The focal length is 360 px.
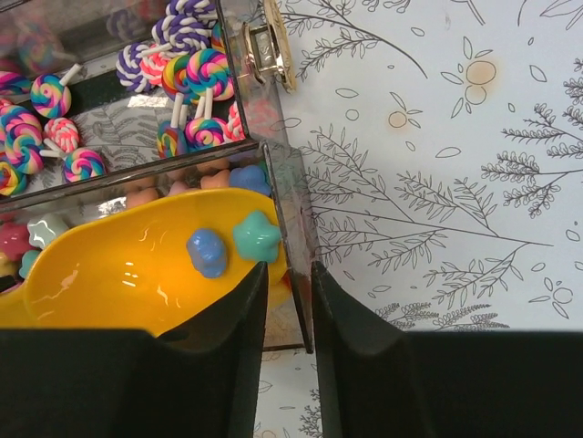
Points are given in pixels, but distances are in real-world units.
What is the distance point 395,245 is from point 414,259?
0.01 meters

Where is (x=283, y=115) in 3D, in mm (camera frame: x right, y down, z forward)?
(-4, -56, 188)

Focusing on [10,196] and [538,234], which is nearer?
[538,234]

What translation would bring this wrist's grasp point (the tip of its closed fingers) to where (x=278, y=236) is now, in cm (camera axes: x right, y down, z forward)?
(-0.4, -1.3, 0.4)

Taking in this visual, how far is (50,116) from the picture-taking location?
8.13 inches

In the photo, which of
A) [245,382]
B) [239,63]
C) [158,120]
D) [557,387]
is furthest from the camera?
[158,120]

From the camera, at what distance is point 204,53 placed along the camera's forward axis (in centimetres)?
17.1

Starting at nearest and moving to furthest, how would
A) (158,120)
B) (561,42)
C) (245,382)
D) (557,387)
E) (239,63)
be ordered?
(557,387)
(245,382)
(239,63)
(561,42)
(158,120)

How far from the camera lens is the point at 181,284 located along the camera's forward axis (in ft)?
0.57

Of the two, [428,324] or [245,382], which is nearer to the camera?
[245,382]

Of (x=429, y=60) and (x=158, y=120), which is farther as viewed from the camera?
(x=158, y=120)

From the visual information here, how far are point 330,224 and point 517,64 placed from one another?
11.5cm

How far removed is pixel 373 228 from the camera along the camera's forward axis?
18.6 centimetres

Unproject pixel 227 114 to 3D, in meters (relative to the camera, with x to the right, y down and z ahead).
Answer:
(-0.033, -0.056, 0.185)

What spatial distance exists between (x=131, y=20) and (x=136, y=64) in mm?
22

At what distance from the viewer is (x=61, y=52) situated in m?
0.20

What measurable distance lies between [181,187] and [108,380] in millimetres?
162

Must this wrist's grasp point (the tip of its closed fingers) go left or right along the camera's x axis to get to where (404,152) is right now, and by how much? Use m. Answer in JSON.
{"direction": "right", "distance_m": 0.058}

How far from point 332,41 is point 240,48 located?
6.9 cm

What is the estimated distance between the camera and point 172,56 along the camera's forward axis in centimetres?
18.0

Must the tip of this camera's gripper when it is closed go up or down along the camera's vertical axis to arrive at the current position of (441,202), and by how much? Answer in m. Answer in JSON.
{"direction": "up", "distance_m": 0.029}

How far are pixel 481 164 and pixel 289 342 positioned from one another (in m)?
0.14

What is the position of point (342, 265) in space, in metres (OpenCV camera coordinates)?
(0.027, 0.023, 0.191)

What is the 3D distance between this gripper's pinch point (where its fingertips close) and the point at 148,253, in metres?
0.07

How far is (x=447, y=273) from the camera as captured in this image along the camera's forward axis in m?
0.18

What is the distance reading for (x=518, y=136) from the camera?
0.17 metres

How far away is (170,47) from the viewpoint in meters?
0.18
